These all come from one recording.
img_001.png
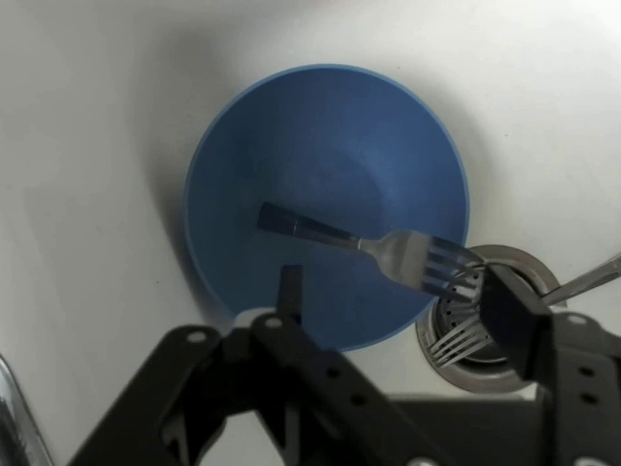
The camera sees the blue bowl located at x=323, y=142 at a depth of 33.8 cm.
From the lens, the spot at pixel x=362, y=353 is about 36.0 cm away.
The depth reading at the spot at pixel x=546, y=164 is 35.4 cm.
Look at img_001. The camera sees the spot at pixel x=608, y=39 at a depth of 33.7 cm.
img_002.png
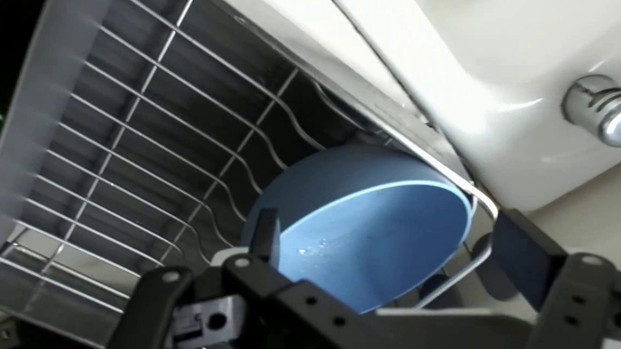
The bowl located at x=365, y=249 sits 36.5 cm from the camera.
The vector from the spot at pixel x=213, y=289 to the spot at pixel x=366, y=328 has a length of 5.0 cm.
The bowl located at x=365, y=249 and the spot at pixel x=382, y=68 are 16.2 cm apart.
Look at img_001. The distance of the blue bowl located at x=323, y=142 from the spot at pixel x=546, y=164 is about 16.7 cm.
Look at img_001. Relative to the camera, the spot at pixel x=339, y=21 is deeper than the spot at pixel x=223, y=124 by 6.3 cm.
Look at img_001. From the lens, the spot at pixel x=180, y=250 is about 29.2 cm away.
